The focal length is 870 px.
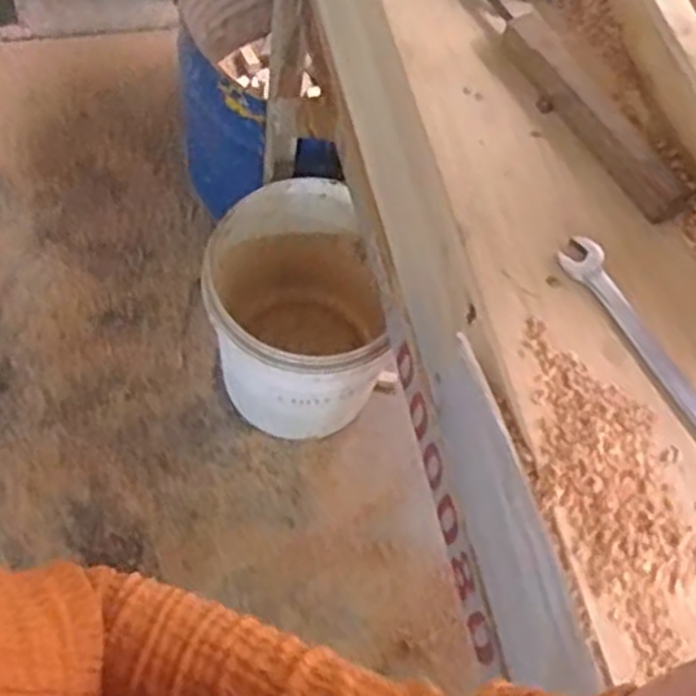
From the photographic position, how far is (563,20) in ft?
2.221

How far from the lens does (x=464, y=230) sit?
0.577 meters

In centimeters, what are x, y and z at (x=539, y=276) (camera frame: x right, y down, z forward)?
(12.0, -4.6, 55.9)

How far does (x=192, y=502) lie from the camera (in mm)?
1429

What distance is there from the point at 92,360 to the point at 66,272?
0.162 metres

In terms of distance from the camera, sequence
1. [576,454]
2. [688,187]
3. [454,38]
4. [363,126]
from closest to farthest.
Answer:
[576,454], [688,187], [454,38], [363,126]

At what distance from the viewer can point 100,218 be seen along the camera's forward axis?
1.540 meters

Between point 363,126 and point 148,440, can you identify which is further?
point 148,440

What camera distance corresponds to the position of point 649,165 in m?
0.591

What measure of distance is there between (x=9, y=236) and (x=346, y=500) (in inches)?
30.33

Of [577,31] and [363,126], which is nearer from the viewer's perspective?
[577,31]

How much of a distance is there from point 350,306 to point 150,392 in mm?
393

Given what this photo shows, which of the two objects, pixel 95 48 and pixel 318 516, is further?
pixel 95 48

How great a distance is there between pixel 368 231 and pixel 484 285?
0.784ft

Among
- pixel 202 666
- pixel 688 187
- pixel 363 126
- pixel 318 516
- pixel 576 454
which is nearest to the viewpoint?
pixel 202 666

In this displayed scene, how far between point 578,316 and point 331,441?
0.985 meters

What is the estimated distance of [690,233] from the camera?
583 mm

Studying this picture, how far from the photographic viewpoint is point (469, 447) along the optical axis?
0.623 metres

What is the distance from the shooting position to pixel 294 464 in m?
1.480

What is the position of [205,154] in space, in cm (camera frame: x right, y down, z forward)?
(-25.1, -34.1, 150.5)

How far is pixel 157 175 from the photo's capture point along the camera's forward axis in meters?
1.636

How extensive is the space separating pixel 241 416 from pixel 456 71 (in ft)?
2.928

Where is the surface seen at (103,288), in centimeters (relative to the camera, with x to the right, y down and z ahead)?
(-43.4, -10.5, 151.7)
